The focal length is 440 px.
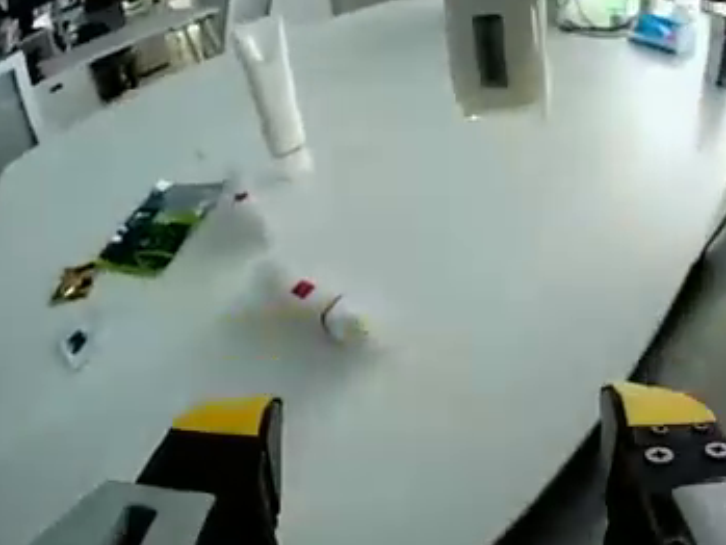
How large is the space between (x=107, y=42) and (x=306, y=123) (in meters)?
2.463

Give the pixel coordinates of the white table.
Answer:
(502,298)

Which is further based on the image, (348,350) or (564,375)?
(348,350)

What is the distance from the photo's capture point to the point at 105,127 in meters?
0.801

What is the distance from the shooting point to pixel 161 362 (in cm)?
33.6

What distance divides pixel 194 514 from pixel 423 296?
0.283 meters

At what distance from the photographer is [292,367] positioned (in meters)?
0.313

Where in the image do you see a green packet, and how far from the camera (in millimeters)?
(154, 231), 468 millimeters

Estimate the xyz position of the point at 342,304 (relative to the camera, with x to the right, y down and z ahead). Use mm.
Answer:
(-15, 23, 311)

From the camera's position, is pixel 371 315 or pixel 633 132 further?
pixel 633 132

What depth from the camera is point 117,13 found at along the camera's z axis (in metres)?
2.824

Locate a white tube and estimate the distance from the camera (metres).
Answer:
(269,90), 0.426 metres

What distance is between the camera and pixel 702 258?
294mm

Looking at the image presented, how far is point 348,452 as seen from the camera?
0.259 metres

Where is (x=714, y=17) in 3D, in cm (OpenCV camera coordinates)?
(55.1, -39.0, 44.5)

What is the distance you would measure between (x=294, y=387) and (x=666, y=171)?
42.1cm

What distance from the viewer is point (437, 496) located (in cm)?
22.8

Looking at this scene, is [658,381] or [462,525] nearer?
[462,525]

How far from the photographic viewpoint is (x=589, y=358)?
10.41 inches

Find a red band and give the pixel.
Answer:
(304, 292)

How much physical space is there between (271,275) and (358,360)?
9.9 cm
